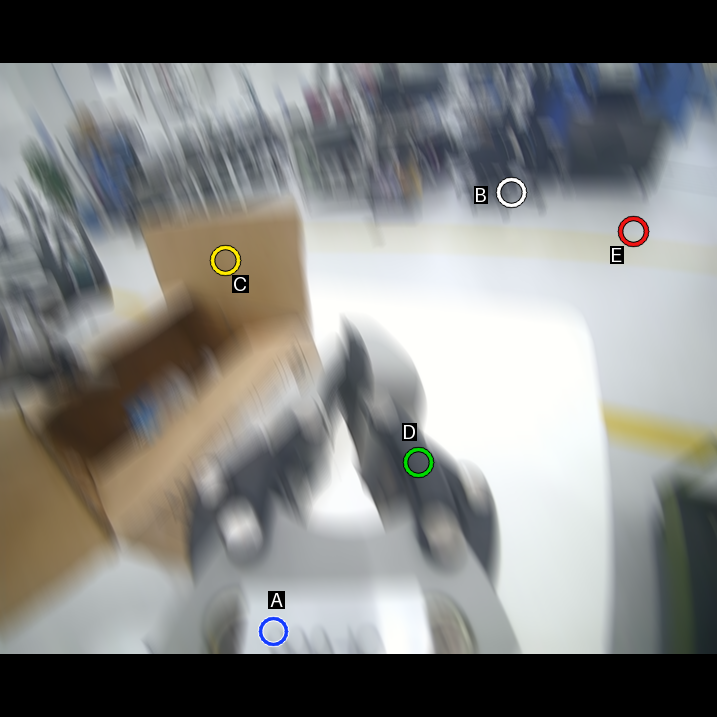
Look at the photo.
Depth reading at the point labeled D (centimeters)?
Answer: 7.1 cm
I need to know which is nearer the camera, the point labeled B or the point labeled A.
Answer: The point labeled A
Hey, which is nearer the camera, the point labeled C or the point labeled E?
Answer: The point labeled C
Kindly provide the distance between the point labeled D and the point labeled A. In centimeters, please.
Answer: 4.6 cm
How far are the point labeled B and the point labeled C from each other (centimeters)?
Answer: 333.1 cm
